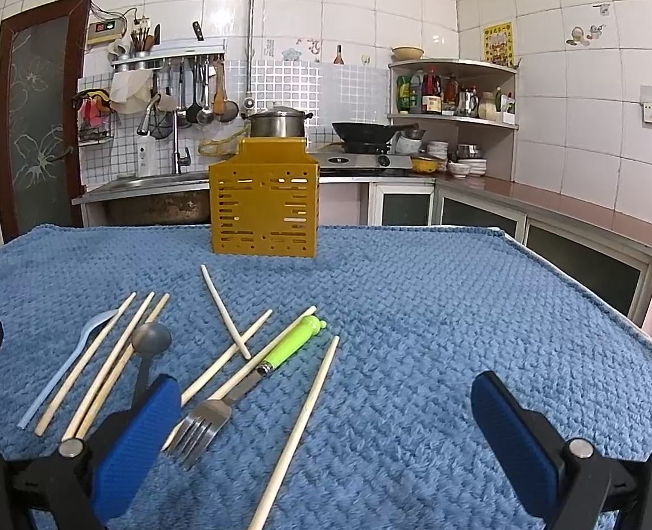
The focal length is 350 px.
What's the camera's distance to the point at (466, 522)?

Close to 0.131 meters.

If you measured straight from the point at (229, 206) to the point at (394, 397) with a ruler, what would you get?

Straight line: 0.351 meters.

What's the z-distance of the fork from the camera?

Maybe 0.218 meters.

